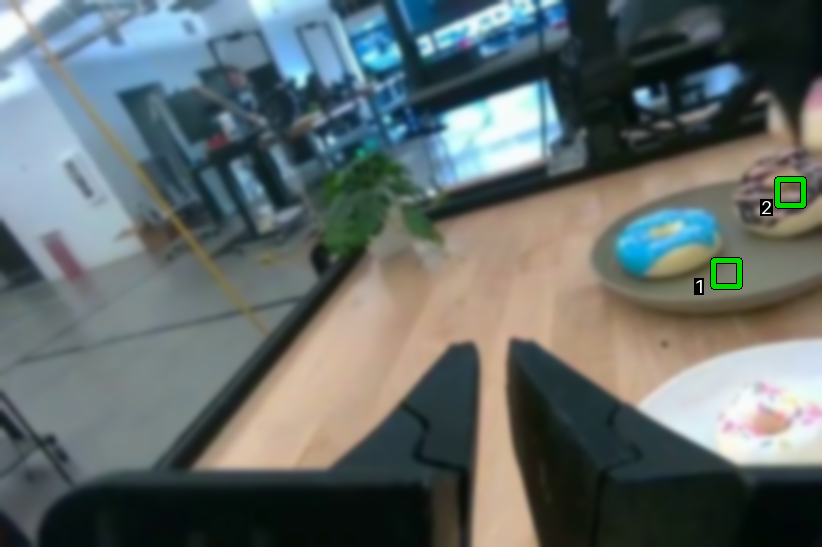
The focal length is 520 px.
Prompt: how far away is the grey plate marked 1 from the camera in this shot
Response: Approximately 38.4 cm

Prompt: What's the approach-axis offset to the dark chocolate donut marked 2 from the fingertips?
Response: Approximately 29.3 cm

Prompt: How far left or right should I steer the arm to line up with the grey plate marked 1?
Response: 20.2 cm to the right

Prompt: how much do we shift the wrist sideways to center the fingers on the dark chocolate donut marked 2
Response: 25.7 cm to the right

